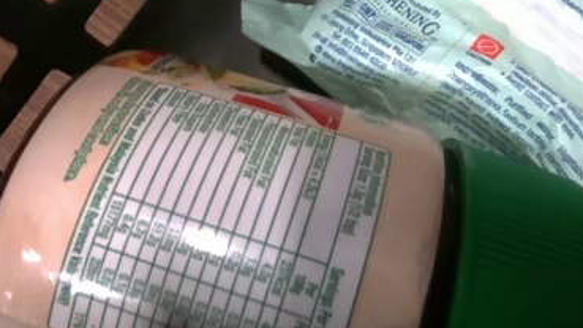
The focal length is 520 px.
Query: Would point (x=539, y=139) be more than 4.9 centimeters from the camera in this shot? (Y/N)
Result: Y.
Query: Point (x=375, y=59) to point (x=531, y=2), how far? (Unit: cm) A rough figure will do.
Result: 3
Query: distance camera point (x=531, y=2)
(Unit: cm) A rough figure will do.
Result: 10
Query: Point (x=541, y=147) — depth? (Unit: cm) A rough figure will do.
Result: 10
